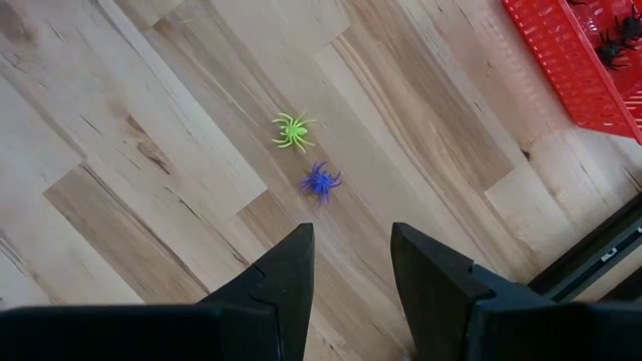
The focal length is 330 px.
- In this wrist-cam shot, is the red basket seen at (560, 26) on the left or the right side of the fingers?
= right
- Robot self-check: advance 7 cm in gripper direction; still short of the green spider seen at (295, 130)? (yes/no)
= Yes.
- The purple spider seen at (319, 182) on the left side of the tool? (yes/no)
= Yes.
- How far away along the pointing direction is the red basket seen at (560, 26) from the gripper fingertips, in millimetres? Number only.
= 141
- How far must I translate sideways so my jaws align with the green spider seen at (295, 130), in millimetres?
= left: 35
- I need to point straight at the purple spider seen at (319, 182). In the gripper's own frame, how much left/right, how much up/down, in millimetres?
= left: 16 and down: 34
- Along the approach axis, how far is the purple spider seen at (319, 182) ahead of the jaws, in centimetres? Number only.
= 14
